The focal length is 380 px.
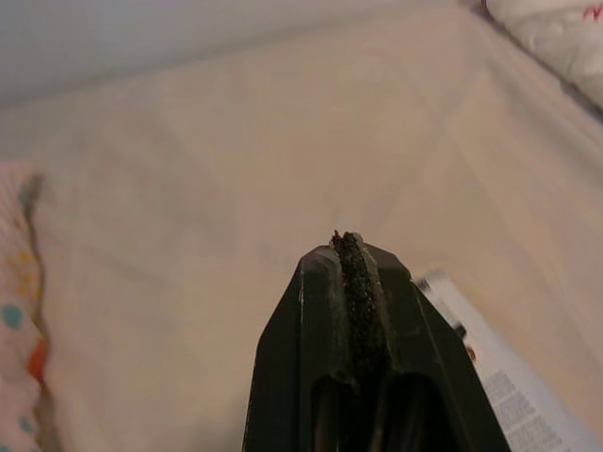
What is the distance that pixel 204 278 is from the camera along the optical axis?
439mm

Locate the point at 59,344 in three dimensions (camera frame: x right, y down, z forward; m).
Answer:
(-0.270, 0.136, 0.418)

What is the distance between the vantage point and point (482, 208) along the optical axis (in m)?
0.417

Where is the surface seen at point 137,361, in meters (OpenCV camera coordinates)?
(-0.172, 0.146, 0.394)

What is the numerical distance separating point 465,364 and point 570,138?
0.500 m

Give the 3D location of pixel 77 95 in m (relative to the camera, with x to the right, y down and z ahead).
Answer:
(-0.486, -0.277, 0.812)

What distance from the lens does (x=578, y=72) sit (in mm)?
483

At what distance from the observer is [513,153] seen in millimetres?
454

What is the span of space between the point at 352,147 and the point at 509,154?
0.194 meters

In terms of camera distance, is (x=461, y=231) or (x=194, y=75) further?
(x=194, y=75)

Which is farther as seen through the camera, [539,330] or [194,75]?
[194,75]

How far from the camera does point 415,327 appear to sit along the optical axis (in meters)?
0.066

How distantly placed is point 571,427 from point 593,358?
0.064 metres

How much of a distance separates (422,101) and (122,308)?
48.9cm

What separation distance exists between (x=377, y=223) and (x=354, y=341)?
14.91 inches

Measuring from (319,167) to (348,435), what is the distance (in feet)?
1.503

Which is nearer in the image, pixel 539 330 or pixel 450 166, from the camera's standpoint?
pixel 539 330

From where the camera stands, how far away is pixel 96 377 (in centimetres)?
39.2

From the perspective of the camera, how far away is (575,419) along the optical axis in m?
0.284

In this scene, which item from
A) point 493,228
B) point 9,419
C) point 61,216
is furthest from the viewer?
point 61,216

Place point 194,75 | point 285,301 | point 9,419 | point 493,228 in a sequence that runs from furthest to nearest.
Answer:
1. point 194,75
2. point 493,228
3. point 9,419
4. point 285,301

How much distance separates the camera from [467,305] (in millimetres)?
350

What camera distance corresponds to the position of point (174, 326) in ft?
1.344
